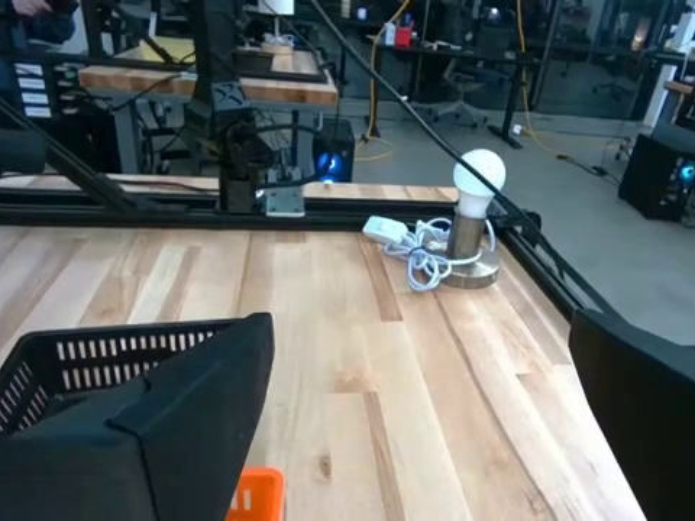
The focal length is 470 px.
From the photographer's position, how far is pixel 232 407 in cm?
8.6

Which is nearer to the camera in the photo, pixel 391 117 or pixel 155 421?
pixel 155 421

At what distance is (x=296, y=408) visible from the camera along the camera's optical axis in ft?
1.24

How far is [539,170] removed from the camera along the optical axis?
151.92 inches

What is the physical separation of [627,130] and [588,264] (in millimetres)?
2581

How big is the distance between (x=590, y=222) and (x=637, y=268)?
2.020 ft

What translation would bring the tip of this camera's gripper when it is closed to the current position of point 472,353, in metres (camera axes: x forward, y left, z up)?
(0.340, -0.101, -0.071)

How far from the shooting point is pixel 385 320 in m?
0.49

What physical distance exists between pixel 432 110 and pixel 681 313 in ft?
9.48

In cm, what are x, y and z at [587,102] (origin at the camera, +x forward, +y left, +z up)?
(423.5, -225.0, 149.1)

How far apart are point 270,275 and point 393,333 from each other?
164 millimetres

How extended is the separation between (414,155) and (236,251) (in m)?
3.04

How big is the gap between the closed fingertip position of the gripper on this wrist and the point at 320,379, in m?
0.31

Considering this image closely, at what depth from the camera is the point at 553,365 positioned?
0.44 m

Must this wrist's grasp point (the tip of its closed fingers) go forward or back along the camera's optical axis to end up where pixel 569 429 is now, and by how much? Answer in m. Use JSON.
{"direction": "forward", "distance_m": 0.264}

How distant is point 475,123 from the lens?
4438 millimetres

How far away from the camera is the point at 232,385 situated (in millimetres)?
87

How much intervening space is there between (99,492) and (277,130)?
2.141 ft

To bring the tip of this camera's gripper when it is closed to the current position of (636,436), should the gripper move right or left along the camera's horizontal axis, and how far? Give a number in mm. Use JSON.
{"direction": "right", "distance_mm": 32}

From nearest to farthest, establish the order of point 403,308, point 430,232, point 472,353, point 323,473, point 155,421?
1. point 155,421
2. point 323,473
3. point 472,353
4. point 403,308
5. point 430,232

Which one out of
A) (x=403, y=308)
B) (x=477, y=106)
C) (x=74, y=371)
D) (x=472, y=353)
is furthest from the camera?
(x=477, y=106)

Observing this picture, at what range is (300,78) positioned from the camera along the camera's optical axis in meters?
1.31

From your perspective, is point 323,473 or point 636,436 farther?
point 323,473

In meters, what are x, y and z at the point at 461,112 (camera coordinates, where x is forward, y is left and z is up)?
(4.402, -1.082, 1.407)

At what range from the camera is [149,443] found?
0.06 metres

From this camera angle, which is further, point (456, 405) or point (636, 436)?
point (456, 405)

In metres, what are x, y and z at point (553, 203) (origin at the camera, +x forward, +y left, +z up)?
(3.228, -1.462, 0.406)
